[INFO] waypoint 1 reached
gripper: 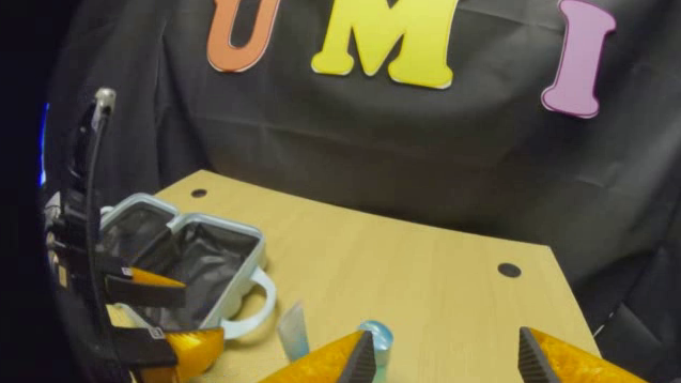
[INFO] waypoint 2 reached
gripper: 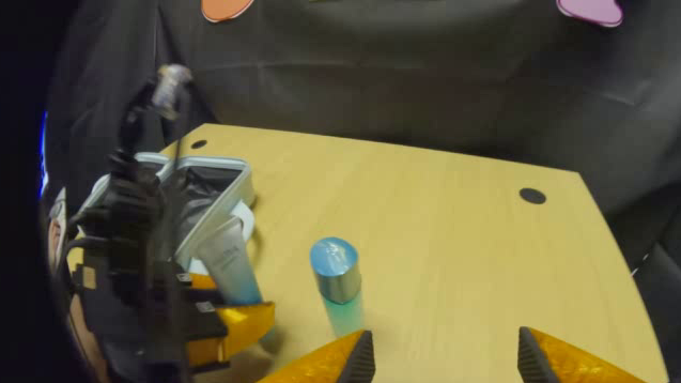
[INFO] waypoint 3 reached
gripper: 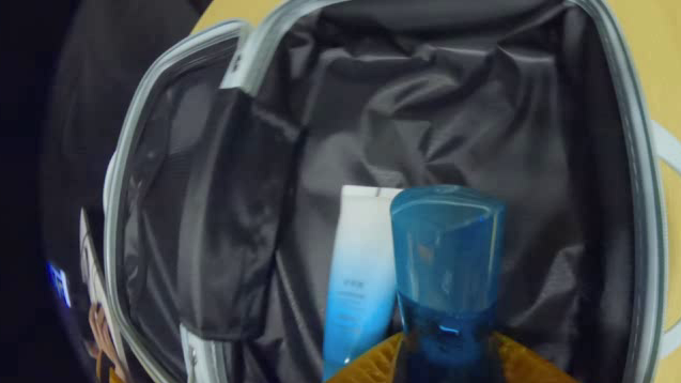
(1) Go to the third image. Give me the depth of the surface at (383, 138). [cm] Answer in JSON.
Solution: {"value_cm": 21.9}
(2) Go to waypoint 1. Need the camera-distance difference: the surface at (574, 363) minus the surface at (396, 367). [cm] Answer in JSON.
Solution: {"value_cm": -32.9}
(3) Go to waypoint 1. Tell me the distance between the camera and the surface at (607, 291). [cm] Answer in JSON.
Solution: {"value_cm": 76.3}
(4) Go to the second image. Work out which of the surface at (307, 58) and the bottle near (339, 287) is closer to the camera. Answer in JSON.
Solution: {"value": "bottle near (339, 287)"}
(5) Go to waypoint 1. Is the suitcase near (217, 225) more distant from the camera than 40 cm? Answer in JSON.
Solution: {"value": true}
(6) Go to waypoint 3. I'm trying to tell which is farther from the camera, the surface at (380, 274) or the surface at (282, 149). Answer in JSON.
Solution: {"value": "surface at (282, 149)"}
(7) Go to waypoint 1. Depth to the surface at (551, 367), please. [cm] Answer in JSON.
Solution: {"value_cm": 8.9}
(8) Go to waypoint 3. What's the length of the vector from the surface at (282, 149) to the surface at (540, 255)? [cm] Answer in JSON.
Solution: {"value_cm": 18.0}
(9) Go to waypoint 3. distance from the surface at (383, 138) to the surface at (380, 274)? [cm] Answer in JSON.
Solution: {"value_cm": 10.1}
